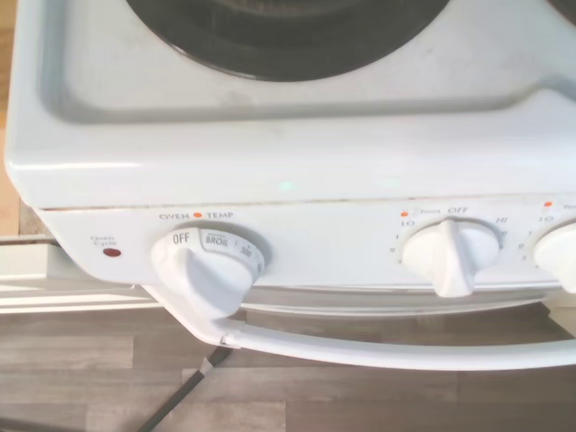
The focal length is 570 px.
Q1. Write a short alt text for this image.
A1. Front edge of a white stove with control knobs, seen from above.

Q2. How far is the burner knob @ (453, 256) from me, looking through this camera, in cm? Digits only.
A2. 28.5

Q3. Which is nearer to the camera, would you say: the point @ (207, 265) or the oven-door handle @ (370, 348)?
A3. point @ (207, 265)

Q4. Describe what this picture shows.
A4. The picture looks down on the front of a white stove, with white control knobs, a curved oven-door handle, part of a dark round burner area on top, and a grey wood-look floor below.

